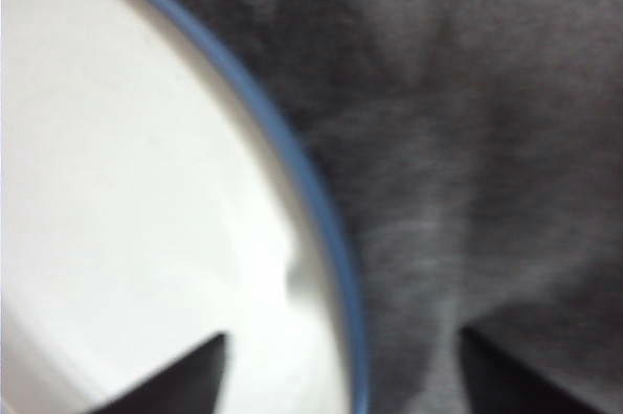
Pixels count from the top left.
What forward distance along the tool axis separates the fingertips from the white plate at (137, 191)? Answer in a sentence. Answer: Measured along the approach axis, the fingertips are short of the white plate at (137, 191) by 41 mm.
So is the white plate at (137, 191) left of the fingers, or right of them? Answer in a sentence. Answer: From the hand's current position, the white plate at (137, 191) is to the left.
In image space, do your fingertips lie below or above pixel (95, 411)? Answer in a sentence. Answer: The fingertips appear above pixel (95, 411) in the photo.
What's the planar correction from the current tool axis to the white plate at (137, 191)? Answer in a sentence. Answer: The alignment correction needed for the white plate at (137, 191) in gripper coordinates is 66 mm to the left and 30 mm up.
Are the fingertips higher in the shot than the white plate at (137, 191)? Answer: No.
